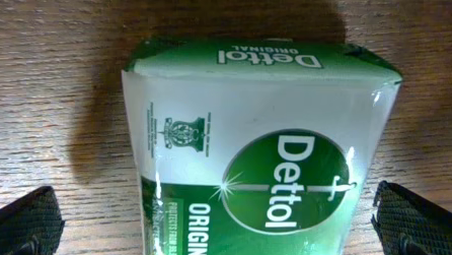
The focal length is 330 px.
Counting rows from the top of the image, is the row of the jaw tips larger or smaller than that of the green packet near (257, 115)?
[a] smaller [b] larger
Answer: b
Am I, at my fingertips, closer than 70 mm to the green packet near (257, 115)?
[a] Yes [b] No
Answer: a
